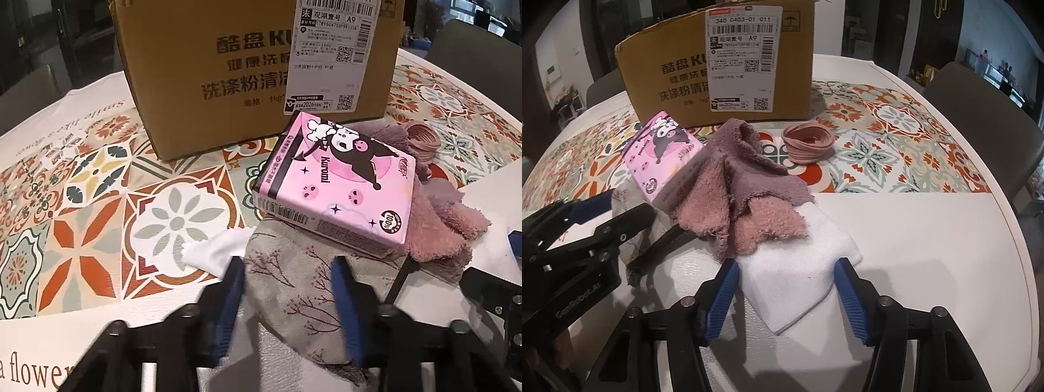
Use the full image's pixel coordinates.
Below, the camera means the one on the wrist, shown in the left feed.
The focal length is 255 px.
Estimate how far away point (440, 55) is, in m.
0.449
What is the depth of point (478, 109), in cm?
29.6
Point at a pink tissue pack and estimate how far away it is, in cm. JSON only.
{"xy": [335, 182], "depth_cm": 10.7}
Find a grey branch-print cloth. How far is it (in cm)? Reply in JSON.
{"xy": [291, 269], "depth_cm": 11.3}
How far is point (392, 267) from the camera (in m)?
0.117
